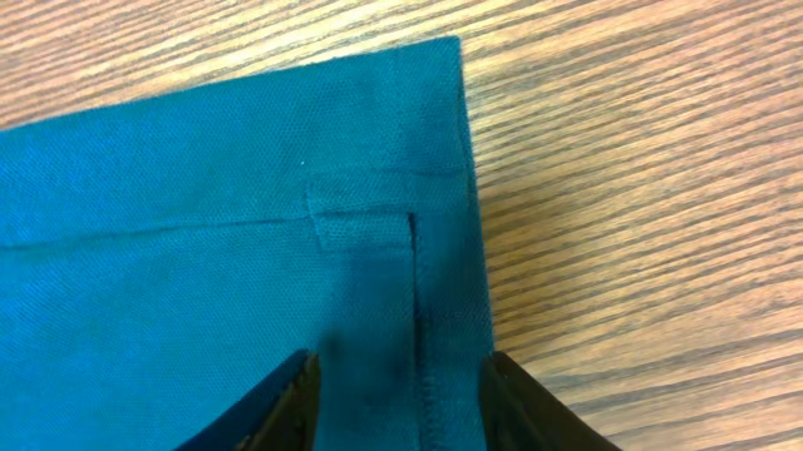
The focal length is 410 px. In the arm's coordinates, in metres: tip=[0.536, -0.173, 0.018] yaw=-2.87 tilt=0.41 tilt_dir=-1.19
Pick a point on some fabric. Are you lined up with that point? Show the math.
Fabric: pixel (241, 218)
Going straight down, the gripper lands at: (399, 352)
Gap right in the picture ≈ -0.044 m
Gap up in the picture ≈ 0.036 m
Picture right, in the arm's axes = (cos(yaw), sin(yaw)) = (cos(-2.87), sin(-2.87)) = (-0.963, -0.268)
Picture up, in the arm's axes = (-sin(yaw), cos(yaw)) = (0.268, -0.963)
Move = gap right * picture right + gap up * picture up = -0.044 * (-0.963, -0.268) + 0.036 * (0.268, -0.963) = (0.052, -0.023) m
Goal = tip + move = (0.536, -0.173) + (0.052, -0.023) = (0.588, -0.196) m
Length of the move = sqrt(0.052^2 + (-0.023)^2) = 0.057 m
Lined up (within 0.02 m)? 0.057 >= 0.02, so no
